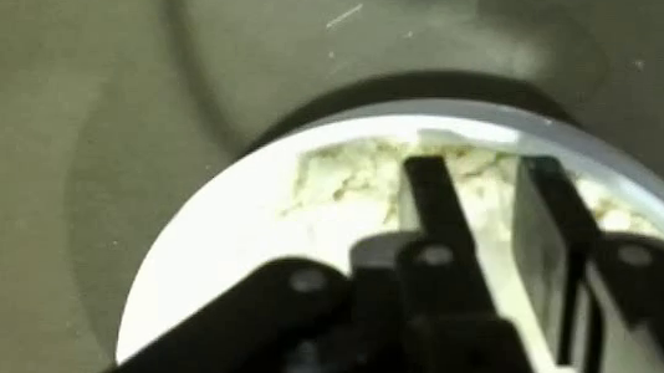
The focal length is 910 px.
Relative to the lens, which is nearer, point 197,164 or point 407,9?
point 407,9

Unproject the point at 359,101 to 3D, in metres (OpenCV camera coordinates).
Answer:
(0.008, -0.025, 0.270)

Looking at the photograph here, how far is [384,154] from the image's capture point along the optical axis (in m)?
0.20

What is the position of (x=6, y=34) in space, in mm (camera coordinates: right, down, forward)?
(-107, -50, 298)

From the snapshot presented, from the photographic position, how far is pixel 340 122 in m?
0.20

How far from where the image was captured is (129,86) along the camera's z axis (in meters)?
0.29

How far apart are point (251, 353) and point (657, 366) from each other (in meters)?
0.05

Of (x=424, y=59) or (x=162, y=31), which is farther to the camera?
(x=162, y=31)

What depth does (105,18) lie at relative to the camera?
0.28 metres

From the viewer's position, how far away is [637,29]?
0.24 metres

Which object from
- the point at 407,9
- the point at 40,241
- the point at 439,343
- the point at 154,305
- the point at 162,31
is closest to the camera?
the point at 439,343

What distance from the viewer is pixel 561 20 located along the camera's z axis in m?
0.25

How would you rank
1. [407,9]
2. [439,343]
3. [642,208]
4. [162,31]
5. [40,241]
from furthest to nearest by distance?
[40,241], [162,31], [407,9], [642,208], [439,343]

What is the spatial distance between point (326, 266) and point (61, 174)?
20.5 centimetres

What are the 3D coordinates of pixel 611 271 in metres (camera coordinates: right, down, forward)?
(0.039, 0.012, 0.127)

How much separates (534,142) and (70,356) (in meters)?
0.21

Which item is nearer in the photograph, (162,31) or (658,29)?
(658,29)

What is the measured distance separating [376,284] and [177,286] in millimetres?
100

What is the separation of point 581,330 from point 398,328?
37 millimetres

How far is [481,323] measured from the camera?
0.345ft

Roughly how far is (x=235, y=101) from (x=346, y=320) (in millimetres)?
168

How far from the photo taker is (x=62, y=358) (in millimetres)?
332

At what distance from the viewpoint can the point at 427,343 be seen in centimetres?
10.1
